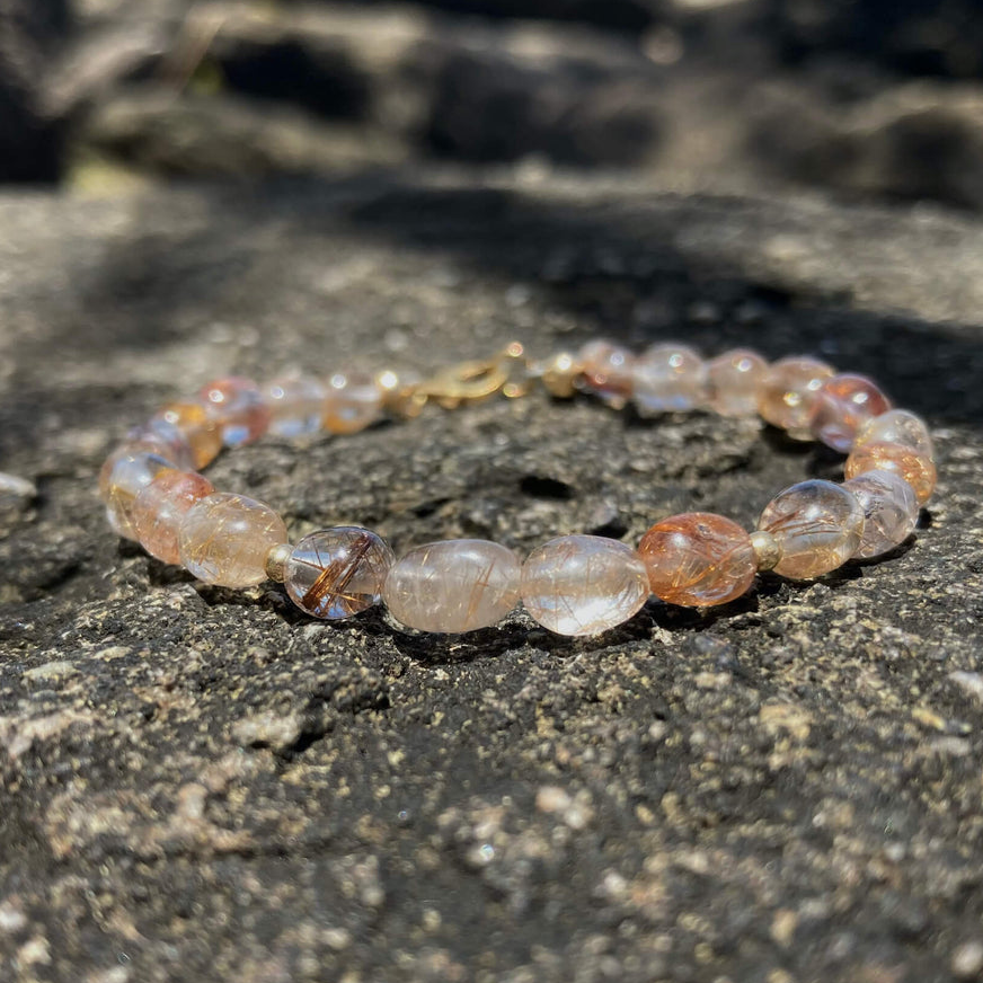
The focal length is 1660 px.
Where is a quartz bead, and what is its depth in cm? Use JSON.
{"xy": [453, 585], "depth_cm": 11.4}
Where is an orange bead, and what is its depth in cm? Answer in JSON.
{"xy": [698, 559], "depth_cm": 11.4}
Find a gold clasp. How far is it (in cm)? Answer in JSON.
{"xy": [479, 380], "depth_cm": 14.9}
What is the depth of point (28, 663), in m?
0.112
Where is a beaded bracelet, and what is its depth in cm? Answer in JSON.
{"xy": [557, 566], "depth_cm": 11.4}
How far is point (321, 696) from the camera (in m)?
0.109
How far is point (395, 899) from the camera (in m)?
0.098
